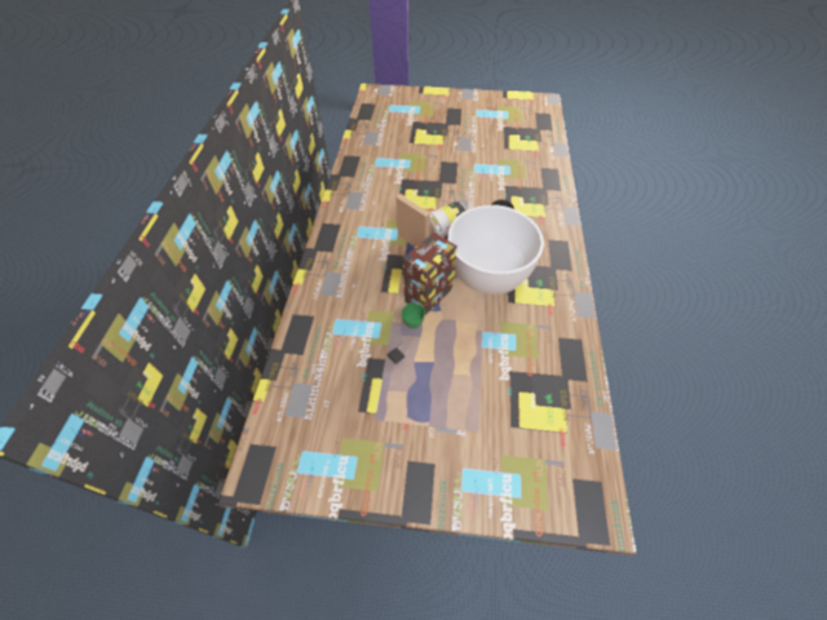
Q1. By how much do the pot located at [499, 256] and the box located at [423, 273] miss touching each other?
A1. around 2 cm

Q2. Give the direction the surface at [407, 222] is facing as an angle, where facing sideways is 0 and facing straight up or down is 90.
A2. around 0°

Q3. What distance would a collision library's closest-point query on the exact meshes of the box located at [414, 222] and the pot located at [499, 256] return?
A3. around 5 cm

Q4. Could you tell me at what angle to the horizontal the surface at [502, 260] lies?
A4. around 0°

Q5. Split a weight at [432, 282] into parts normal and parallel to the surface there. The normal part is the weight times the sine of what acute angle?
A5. around 0°

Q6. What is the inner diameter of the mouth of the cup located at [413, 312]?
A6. around 5 cm

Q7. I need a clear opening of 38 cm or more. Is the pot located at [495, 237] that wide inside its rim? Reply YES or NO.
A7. NO

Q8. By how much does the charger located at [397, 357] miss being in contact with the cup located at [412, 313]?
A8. around 5 cm

